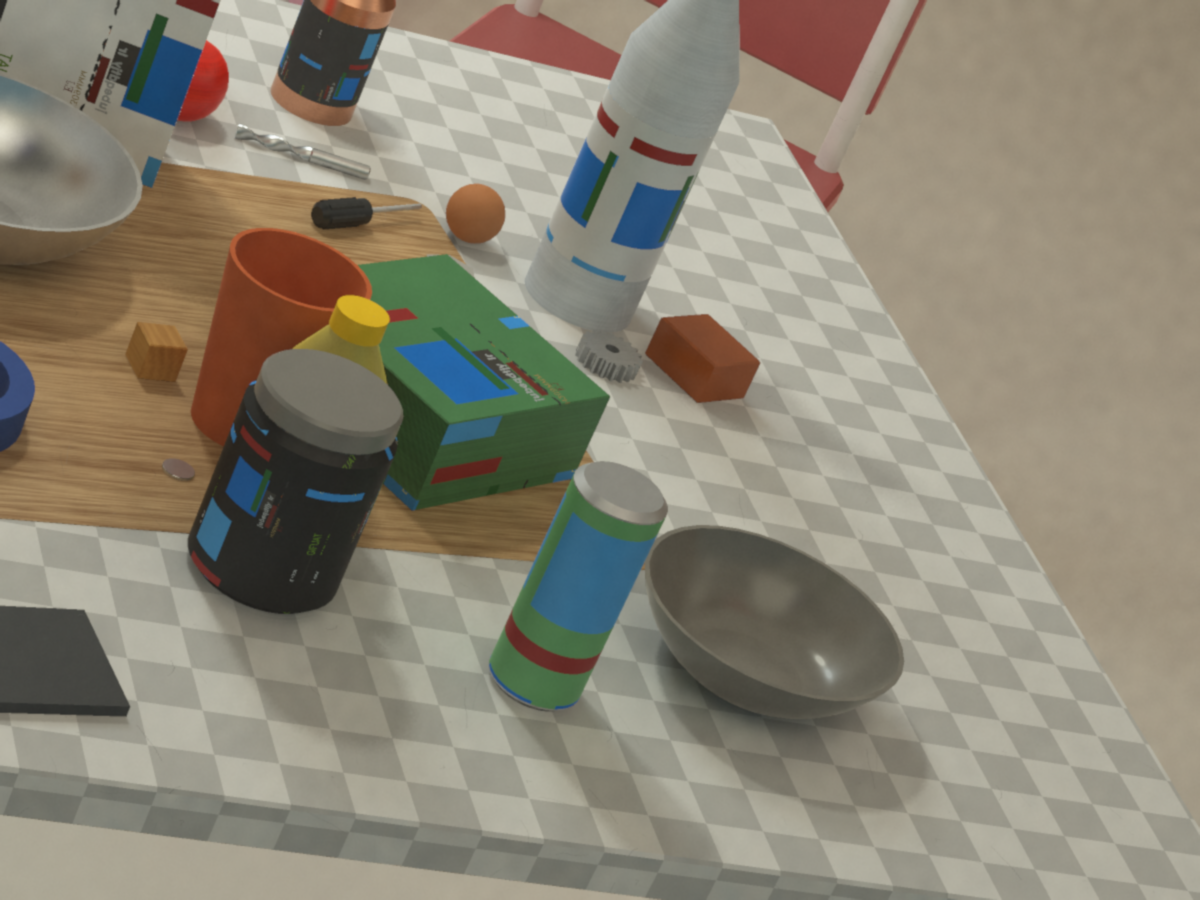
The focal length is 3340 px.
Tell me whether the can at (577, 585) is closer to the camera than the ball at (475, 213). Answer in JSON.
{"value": true}

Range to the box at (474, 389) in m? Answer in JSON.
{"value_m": 1.93}

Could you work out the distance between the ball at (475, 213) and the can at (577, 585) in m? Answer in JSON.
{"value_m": 0.51}

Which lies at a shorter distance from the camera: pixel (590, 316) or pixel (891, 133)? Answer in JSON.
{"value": "pixel (590, 316)"}

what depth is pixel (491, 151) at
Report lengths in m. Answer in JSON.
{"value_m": 2.36}

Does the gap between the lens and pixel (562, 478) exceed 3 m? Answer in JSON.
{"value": false}

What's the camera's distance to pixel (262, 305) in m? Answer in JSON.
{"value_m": 1.84}

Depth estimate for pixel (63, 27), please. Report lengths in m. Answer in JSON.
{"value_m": 2.07}

